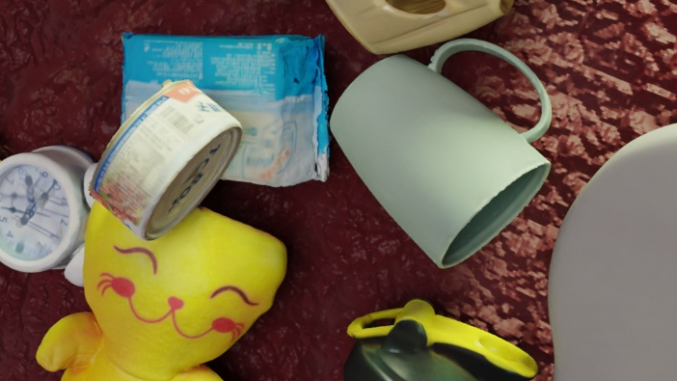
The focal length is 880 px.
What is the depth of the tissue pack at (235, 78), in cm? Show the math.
Edge pixels: (121, 109), (327, 109)
Real size ≈ 13.1 cm
Apparent size = 327 − 121 = 206 px
Distance from the camera = focal length × real size / apparent size = 880 × 13.1 / 206 = 56.0 cm
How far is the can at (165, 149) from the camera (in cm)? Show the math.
Edge pixels: (215, 101), (115, 216)
Real size ≈ 8.5 cm
Apparent size = √((215 − 115)² + (216 − 101)²) = 152 px
Distance from the camera = focal length × real size / apparent size = 880 × 8.5 / 152 = 49.2 cm
